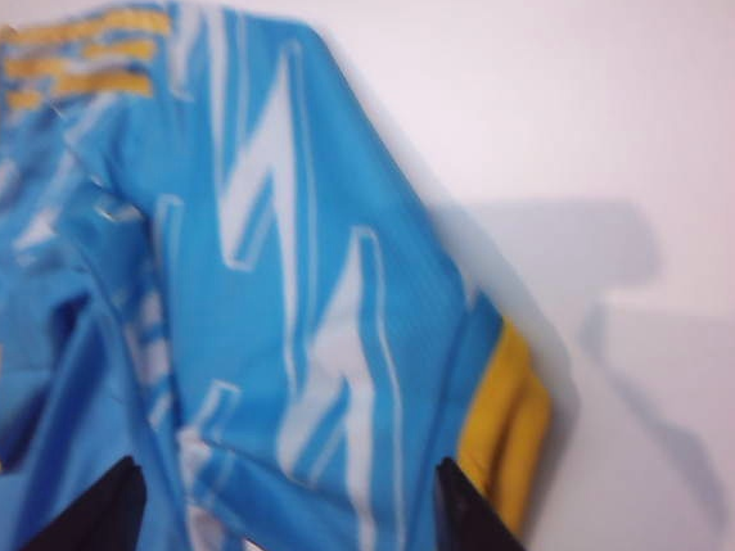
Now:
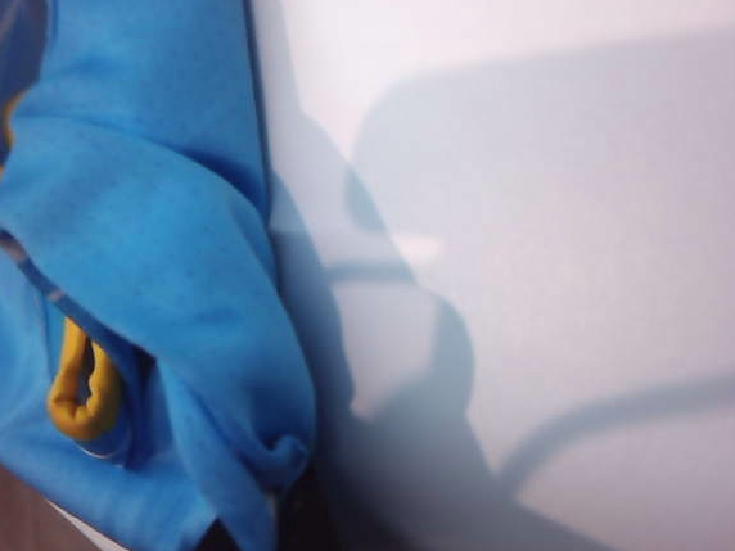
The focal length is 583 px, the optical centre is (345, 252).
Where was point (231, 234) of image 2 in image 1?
out of view
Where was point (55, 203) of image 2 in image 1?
out of view
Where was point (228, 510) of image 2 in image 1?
on the gripper
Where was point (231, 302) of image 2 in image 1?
out of view
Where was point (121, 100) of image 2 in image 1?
out of view
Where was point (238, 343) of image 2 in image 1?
out of view
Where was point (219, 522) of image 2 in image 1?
on the gripper
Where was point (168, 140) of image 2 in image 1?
out of view
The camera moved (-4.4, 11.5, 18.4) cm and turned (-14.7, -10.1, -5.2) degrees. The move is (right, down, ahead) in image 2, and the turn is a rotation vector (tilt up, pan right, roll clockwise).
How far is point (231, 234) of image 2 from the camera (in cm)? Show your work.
Same point in image 1: out of view, so can't triangulate
Depth ≈ 10.6 cm
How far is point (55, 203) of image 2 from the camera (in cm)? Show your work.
Same point in image 1: out of view, so can't triangulate
Depth ≈ 10.9 cm
